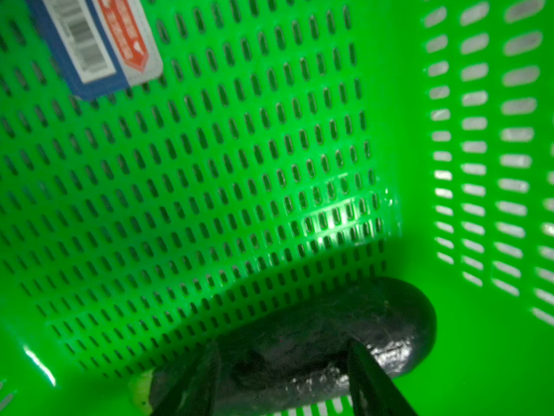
Query: Which direction must the green basket at <424, 139> be moved, horizontally, to be centred in the photograph?
Result: Left
Query: To reach the green basket at <424, 139>, which way would the eggplant need to slide across the image, right or left?
Result: Right
Query: Toward the eggplant in the image: is the green basket at <424, 139> moved up or down?
Result: Down
